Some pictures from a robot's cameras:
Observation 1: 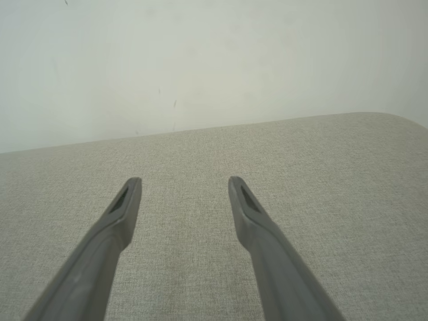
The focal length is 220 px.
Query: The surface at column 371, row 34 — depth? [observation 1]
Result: roughly 48.0 centimetres
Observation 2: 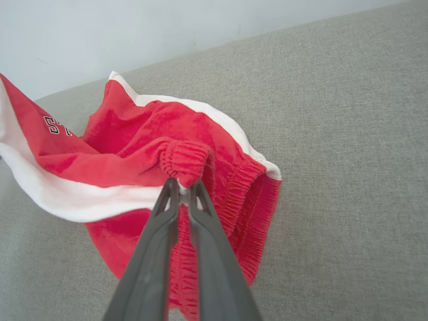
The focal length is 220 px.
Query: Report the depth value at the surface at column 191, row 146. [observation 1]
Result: roughly 34.3 centimetres
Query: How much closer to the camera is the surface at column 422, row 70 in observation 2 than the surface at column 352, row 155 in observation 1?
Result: 10.2 centimetres
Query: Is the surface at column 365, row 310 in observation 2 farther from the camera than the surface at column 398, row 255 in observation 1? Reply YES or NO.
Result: NO
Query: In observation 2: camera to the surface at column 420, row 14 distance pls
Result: roughly 23.9 centimetres
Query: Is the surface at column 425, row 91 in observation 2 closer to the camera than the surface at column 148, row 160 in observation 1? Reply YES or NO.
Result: YES
